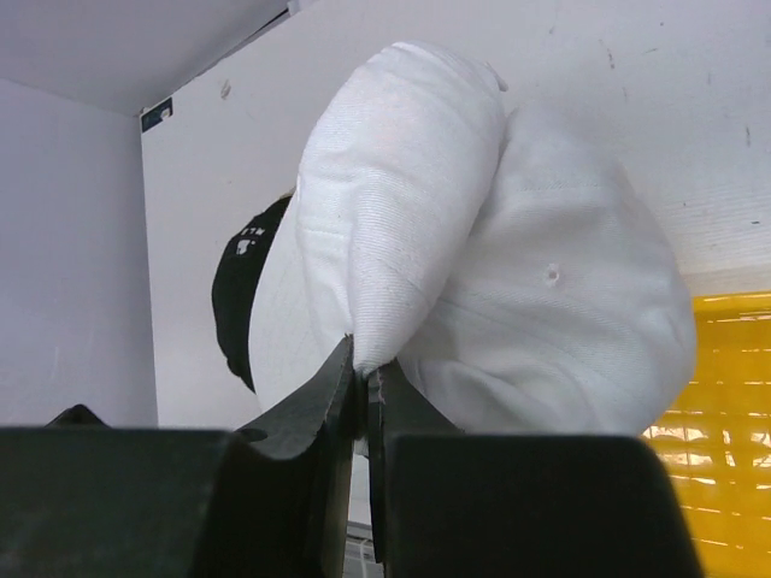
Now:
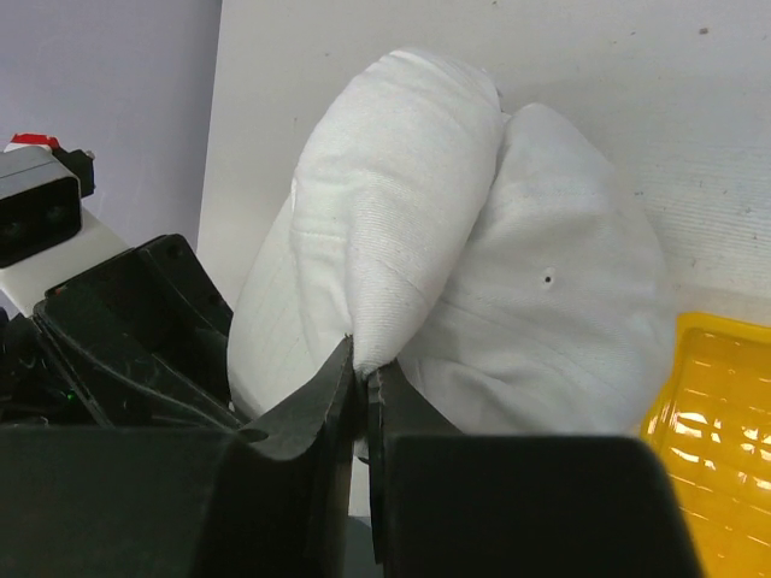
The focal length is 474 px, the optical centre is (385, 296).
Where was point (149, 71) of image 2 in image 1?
[85, 233]
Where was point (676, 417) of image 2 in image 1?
hidden
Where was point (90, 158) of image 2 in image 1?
moved
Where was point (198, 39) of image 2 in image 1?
[126, 197]
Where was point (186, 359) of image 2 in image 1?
hidden
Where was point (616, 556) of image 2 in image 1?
on the gripper
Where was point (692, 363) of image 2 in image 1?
hidden
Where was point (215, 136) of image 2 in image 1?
[153, 274]
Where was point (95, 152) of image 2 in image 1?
[43, 313]
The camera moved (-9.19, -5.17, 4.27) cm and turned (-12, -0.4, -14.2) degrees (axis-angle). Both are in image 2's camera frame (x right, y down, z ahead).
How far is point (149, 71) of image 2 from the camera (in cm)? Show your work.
Match in image 1: (85, 233)
Lens distortion: small
With the camera's turn undone = (85, 233) rotated by (12, 0.4, 14.2) degrees = (108, 51)
Parallax in x = 108 - 149 = -41 px
Pixels from centre = 108 - 385 = -277 px
Depth = (focal length × move right - pixels from centre × move ahead) / parallax = (474 × (-9.19) - (-277) × 4.27) / (-41) = (-4356.06 - (-1182.79)) / (-41) = -3173.27 / (-41) = 77.4 cm
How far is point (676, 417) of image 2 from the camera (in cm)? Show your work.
Match in image 1: hidden, so can't triangulate
Estimated depth ≈ 41.8 cm
